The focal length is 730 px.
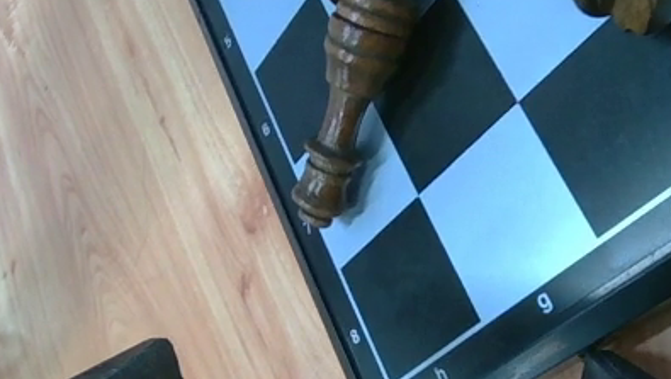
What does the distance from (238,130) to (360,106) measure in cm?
7.7

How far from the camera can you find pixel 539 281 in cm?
14.6

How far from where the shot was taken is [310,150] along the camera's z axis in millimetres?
183

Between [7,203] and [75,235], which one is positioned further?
[7,203]

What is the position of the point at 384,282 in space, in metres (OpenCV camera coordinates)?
(0.012, 0.023, 0.180)

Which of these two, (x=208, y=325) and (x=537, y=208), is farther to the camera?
(x=208, y=325)

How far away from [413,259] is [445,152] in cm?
2.7

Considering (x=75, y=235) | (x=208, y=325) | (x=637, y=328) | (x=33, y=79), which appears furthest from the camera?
(x=33, y=79)

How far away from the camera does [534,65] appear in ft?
0.494

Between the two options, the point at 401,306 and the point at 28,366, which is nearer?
the point at 401,306

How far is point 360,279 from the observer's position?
18.7cm

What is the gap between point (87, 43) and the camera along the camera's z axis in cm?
32.7

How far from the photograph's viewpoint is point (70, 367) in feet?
1.120

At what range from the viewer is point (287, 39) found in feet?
0.693

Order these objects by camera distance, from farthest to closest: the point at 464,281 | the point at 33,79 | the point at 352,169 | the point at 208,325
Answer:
the point at 33,79, the point at 208,325, the point at 352,169, the point at 464,281

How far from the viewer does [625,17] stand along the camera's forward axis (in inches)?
5.17

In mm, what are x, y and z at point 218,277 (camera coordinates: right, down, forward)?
(-39, 30, 252)

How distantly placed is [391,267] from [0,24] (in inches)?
12.22

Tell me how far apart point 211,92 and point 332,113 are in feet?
0.285

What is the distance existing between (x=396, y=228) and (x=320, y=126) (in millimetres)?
38

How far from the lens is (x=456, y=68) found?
6.54 inches

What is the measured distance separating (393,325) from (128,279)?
0.156 m

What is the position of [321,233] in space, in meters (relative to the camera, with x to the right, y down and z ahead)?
(-0.003, 0.012, 0.199)
